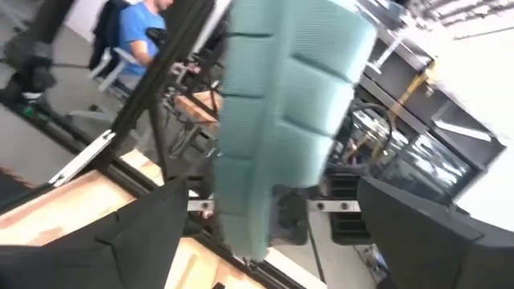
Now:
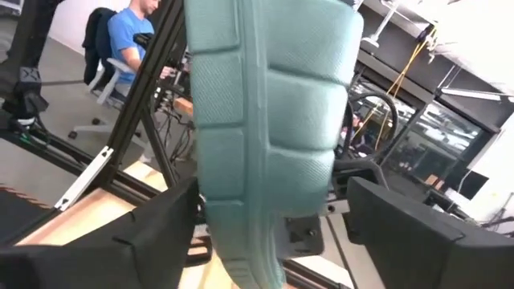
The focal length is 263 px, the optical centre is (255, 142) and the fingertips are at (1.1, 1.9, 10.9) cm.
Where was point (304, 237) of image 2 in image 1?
[291, 226]
